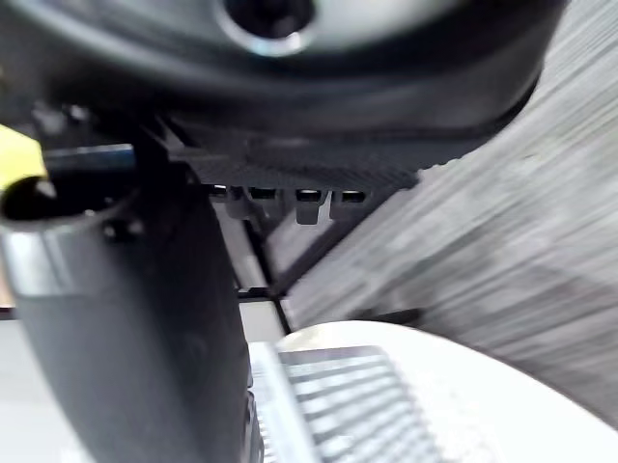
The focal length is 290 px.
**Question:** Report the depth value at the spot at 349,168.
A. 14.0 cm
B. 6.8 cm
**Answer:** B.

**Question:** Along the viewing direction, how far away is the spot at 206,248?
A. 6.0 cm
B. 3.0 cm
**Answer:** A.

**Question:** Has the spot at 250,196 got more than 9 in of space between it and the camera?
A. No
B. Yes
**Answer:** A.

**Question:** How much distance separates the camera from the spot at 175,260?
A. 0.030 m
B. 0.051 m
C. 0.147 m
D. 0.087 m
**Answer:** B.

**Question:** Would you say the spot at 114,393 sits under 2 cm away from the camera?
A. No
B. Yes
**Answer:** A.

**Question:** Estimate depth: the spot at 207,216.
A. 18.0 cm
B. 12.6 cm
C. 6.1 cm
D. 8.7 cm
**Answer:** C.

